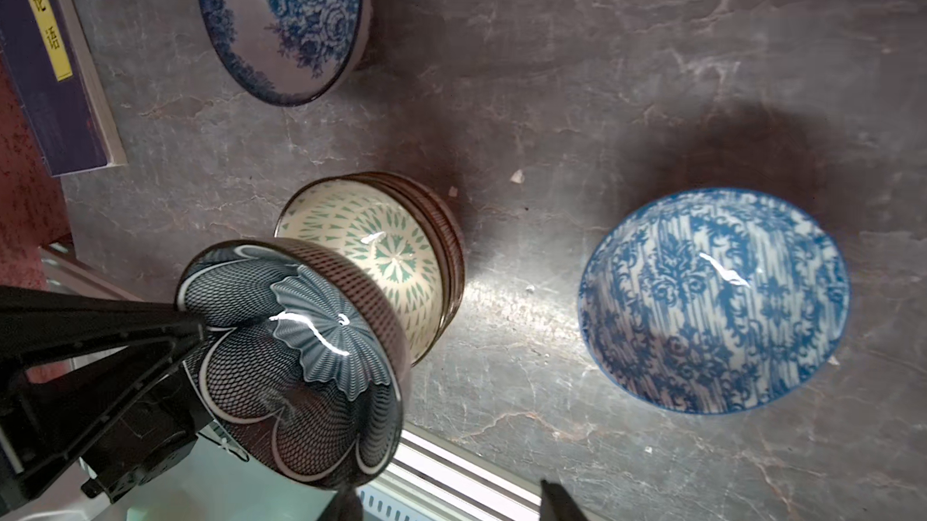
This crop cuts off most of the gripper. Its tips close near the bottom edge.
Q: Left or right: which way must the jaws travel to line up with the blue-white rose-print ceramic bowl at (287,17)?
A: left
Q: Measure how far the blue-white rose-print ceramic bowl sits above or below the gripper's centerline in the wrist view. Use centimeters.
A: up: 12.2
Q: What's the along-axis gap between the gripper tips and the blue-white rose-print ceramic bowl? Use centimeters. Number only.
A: 26.1
